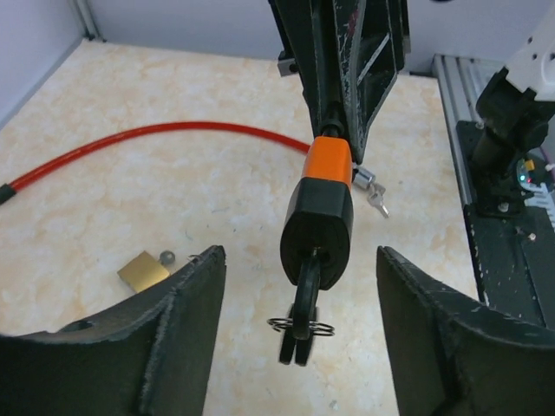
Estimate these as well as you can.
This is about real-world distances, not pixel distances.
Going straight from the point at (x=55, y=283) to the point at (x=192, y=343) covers 412 millimetres.
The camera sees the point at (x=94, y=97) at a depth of 655 millimetres.
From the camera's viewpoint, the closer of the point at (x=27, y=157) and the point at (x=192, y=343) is the point at (x=192, y=343).
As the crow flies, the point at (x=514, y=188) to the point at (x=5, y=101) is 803 millimetres.
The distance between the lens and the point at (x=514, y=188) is 515 millimetres.
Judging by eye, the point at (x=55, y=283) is 444 millimetres from the camera.
